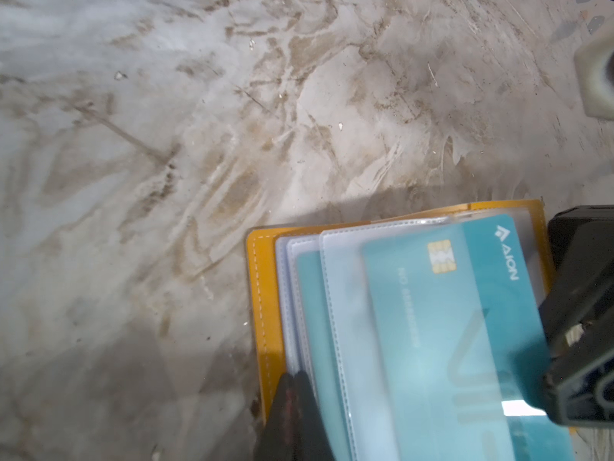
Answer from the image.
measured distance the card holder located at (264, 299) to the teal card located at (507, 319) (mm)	87
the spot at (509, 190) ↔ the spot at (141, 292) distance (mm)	259
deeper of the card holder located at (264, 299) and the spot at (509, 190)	spot at (509, 190)
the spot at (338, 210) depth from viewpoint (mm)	132
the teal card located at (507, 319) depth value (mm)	94
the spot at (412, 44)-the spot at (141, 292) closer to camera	spot at (141, 292)
